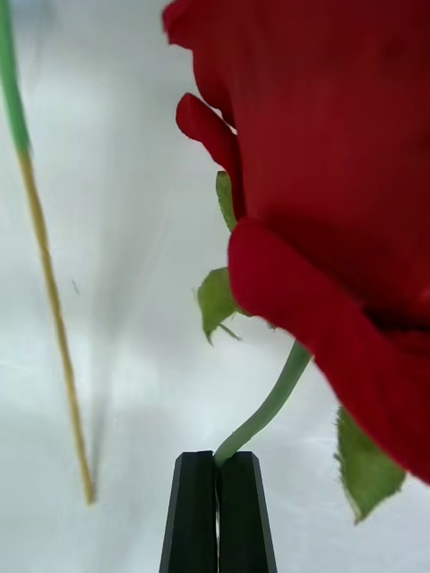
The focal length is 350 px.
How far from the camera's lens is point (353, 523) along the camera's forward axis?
14.3 centimetres

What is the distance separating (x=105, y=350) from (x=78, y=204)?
0.055m

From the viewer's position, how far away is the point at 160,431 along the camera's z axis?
140mm

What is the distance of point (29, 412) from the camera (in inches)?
5.52

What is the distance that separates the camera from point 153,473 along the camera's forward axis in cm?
14.3

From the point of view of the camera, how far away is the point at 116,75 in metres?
0.117

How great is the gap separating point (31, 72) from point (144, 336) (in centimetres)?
9.9

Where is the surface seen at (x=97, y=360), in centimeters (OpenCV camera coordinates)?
(-4.4, 2.8, 13.5)

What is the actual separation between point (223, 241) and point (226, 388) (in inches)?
2.21

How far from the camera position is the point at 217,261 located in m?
0.127

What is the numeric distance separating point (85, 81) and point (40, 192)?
0.040 m

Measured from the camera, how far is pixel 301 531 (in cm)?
14.6

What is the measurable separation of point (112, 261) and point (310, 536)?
13.9 cm

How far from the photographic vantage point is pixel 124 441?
14.1 centimetres

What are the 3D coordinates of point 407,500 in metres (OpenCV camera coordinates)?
(0.080, 0.087, 0.141)

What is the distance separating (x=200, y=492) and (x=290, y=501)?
78mm

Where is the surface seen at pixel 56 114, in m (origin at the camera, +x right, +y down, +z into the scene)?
(-0.053, -0.060, 0.120)

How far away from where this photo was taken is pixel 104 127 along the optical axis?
0.393ft
